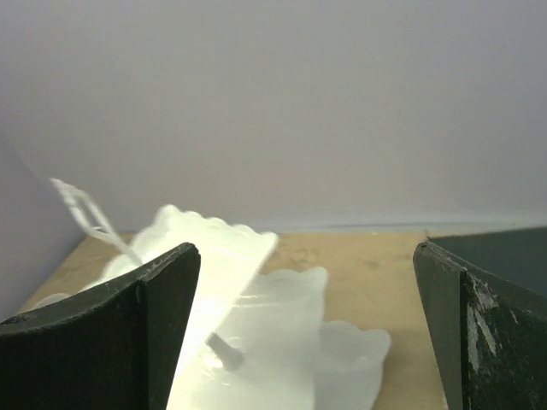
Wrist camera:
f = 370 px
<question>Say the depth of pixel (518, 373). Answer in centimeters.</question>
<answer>approximately 7.1 centimeters</answer>
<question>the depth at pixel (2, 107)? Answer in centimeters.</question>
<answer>approximately 78.0 centimeters</answer>
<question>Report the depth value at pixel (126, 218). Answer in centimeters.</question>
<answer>approximately 90.2 centimeters</answer>
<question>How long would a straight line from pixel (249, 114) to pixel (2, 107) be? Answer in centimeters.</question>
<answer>approximately 52.4 centimeters</answer>
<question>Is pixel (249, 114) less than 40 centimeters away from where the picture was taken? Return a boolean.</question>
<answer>false</answer>
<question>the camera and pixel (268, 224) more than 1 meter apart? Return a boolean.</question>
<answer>false</answer>
